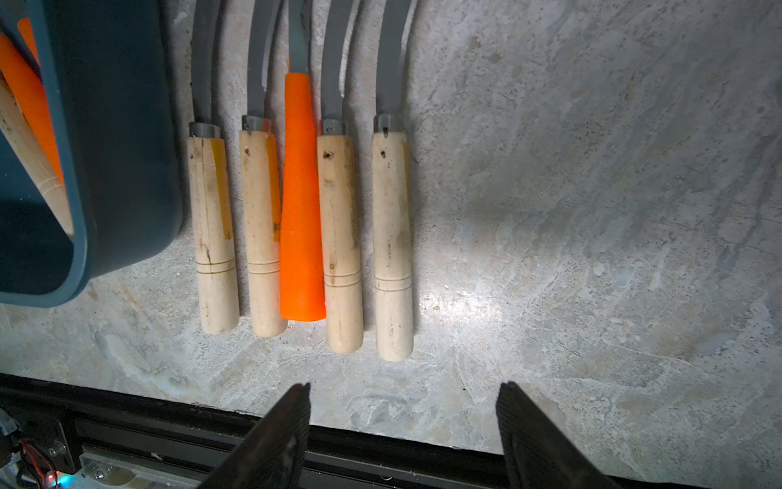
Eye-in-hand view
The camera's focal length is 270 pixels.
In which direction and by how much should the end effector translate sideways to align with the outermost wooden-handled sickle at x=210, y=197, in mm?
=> Roughly 124 mm to the left for the outermost wooden-handled sickle at x=210, y=197.
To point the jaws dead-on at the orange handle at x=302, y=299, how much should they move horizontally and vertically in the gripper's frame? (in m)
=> In the gripper's own frame, pointing the fingers straight at the orange handle at x=302, y=299 calls for a shift of 0.062 m to the left and 0.022 m down.
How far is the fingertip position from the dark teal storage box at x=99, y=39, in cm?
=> Looks like 21.2 cm.
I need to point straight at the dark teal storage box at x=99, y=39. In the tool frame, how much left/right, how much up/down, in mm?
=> Aligning the claw with the dark teal storage box at x=99, y=39 in the gripper frame takes 151 mm to the left and 111 mm up.
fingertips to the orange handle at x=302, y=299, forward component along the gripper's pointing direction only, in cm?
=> Around 7.9 cm to go.
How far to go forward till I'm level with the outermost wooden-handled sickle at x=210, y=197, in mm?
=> Something like 108 mm.
